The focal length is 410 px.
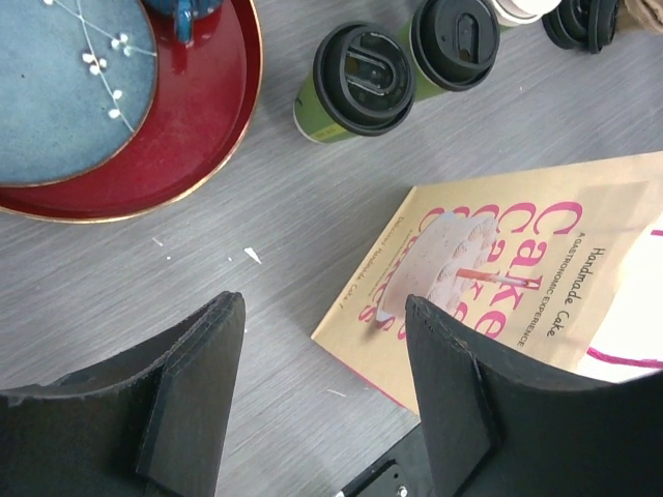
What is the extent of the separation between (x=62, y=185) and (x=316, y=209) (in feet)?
0.745

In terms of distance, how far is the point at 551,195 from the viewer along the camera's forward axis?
287mm

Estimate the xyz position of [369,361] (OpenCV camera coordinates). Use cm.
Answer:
(3.0, 9.0, 32.8)

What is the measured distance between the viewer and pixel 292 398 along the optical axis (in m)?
0.426

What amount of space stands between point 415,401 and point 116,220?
0.887 ft

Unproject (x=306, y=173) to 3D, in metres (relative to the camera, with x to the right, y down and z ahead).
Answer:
(-0.027, -0.080, 0.422)

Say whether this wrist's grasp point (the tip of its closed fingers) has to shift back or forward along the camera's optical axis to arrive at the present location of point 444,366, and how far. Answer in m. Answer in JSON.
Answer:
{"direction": "back", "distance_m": 0.050}

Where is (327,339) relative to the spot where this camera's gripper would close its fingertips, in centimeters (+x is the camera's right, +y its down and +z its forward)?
(-0.1, 7.0, 25.5)

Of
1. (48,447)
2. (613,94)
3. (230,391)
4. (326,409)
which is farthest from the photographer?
(613,94)

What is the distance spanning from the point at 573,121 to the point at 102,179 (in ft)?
1.956

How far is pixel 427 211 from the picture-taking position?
411 millimetres

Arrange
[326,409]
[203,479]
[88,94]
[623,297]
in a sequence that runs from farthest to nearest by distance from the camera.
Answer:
[326,409], [88,94], [623,297], [203,479]

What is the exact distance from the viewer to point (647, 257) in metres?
0.209

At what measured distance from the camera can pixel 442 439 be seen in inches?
4.01

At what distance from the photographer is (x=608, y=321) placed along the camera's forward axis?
202 millimetres

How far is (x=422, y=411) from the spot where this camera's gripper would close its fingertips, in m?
0.051

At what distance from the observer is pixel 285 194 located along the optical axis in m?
0.414

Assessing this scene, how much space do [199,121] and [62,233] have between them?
15.2 centimetres

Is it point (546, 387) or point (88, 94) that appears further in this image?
point (88, 94)

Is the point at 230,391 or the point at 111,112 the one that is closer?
the point at 230,391

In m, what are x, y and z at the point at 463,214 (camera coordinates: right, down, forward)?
(0.115, -0.032, 0.357)

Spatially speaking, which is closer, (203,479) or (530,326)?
(203,479)

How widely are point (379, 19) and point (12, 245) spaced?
0.420 m

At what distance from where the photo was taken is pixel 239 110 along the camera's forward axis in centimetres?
38.7

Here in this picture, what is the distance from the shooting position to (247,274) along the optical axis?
0.403 metres

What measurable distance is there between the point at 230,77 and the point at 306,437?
1.229ft

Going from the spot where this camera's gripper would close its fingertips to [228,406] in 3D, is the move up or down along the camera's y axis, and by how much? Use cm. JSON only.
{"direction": "down", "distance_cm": 3.1}
